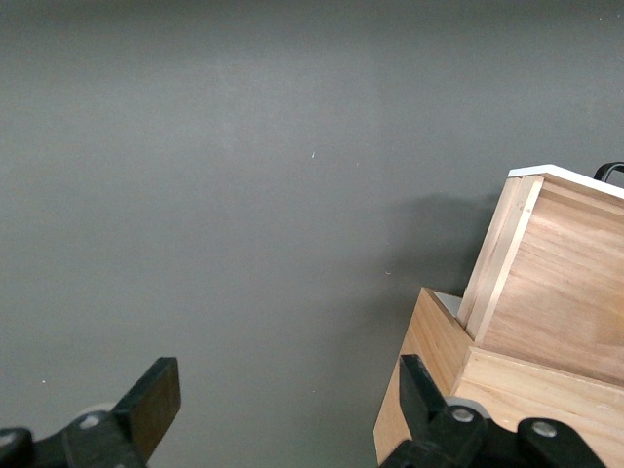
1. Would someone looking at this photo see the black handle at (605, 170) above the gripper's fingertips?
yes
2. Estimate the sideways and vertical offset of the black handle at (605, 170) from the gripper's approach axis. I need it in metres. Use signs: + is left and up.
[-0.311, 0.113]
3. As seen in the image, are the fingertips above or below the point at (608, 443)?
above
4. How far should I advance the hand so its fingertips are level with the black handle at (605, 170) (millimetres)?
234
